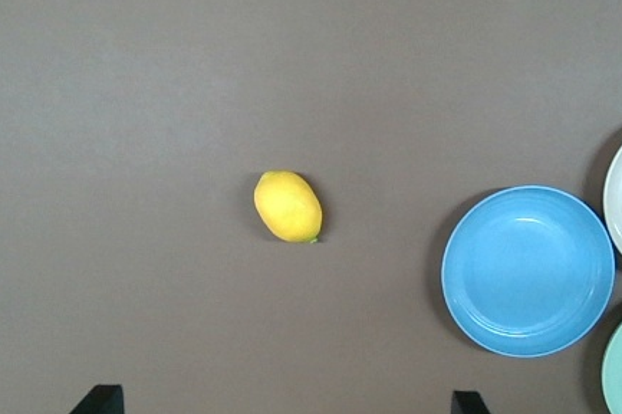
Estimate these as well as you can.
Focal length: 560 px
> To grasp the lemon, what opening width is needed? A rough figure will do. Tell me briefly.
About 7 cm.
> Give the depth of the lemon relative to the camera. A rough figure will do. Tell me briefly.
About 59 cm from the camera.
